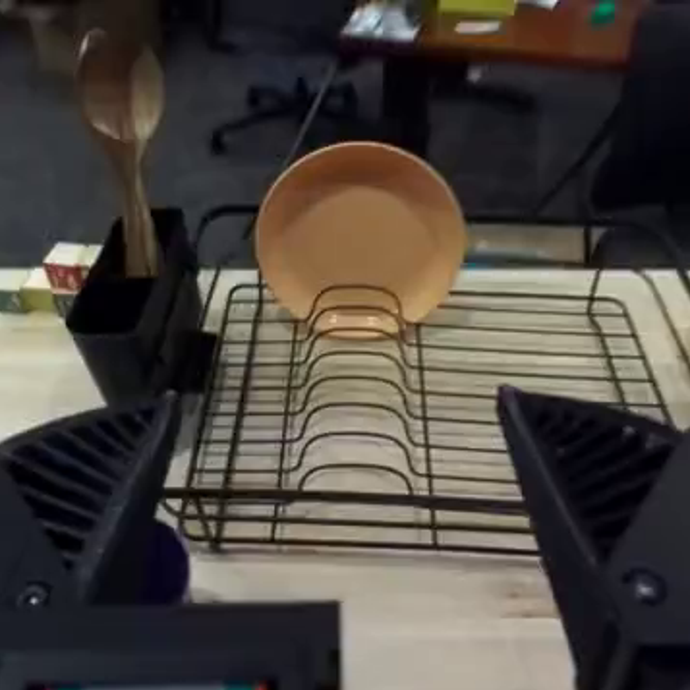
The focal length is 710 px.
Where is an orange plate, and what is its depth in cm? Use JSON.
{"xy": [360, 230], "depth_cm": 60.3}
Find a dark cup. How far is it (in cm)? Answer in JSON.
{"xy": [163, 561], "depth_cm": 38.7}
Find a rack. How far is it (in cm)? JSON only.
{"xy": [428, 418], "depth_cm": 57.2}
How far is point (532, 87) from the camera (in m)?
3.019
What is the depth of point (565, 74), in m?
3.127
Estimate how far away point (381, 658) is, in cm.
43.3
